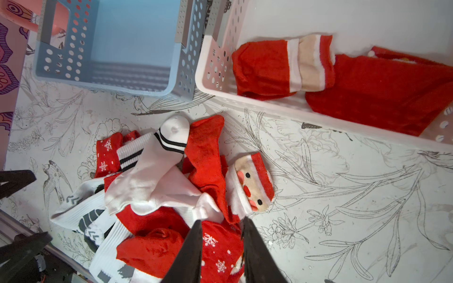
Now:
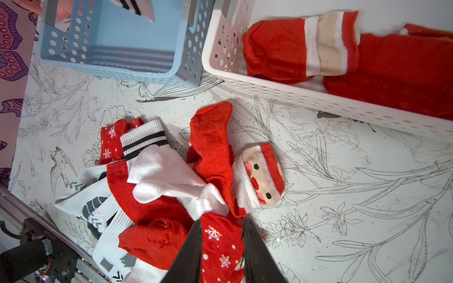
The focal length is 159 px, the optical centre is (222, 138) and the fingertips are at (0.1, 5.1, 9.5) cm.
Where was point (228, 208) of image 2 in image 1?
[223, 215]
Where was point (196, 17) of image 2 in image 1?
[189, 39]
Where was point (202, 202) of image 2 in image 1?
[198, 210]
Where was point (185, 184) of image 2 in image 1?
[182, 194]
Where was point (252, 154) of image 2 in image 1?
[244, 164]
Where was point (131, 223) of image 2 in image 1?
[128, 234]
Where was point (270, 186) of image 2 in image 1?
[261, 193]
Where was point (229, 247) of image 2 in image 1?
[224, 253]
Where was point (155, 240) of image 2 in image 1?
[154, 250]
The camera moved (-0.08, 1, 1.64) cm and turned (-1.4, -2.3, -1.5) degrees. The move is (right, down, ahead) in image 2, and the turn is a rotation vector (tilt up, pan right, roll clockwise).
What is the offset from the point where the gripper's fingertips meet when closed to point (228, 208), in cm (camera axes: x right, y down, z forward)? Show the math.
Match in image 1: (223, 215)
Lens distortion: small
With the camera's turn undone = (223, 215) rotated by (1.4, 2.3, 1.5) degrees = (227, 210)
Disparity in y = 210 − 208 = 2 px, too small to triangulate
Estimated depth ≈ 22.9 cm
Right of the camera ≈ 0.9 cm
Down from the camera ≈ 9.3 cm
From the fingertips = (right, down, depth) − fingertips = (0.9, 9.3, 22.9) − (0.1, 5.1, 9.5) = (0.8, 4.2, 13.4) cm
Between the fingers? no
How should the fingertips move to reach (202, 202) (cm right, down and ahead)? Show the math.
Match in image 1: (198, 210)
Lens distortion: small
With the camera's turn undone = (198, 210) rotated by (1.4, 2.3, 1.5) degrees = (203, 204)
Disparity in y = 204 − 202 = 2 px, too small to triangulate
Estimated depth ≈ 21.6 cm
Right of the camera ≈ -2.7 cm
Down from the camera ≈ 8.1 cm
From the fingertips = (right, down, depth) − fingertips = (-2.7, 8.1, 21.6) − (0.1, 5.1, 9.5) = (-2.8, 3.0, 12.1) cm
Between the fingers? no
